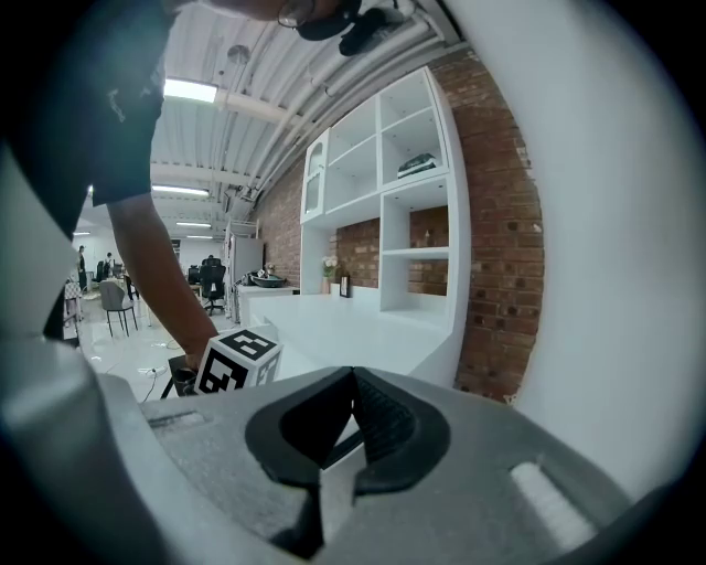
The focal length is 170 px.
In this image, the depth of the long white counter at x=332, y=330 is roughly 507 mm.
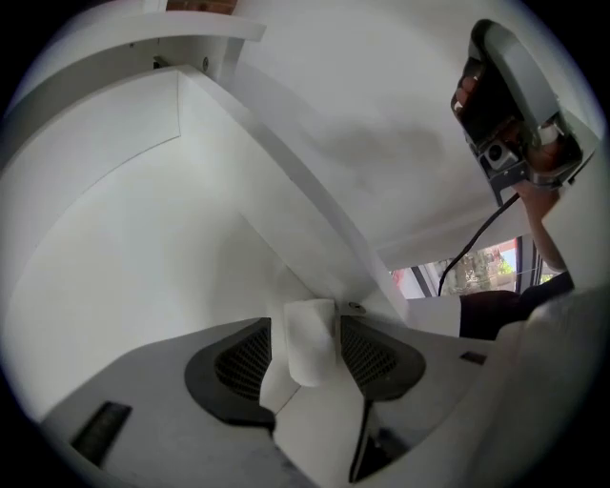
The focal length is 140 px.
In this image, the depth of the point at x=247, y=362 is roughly 67 mm.
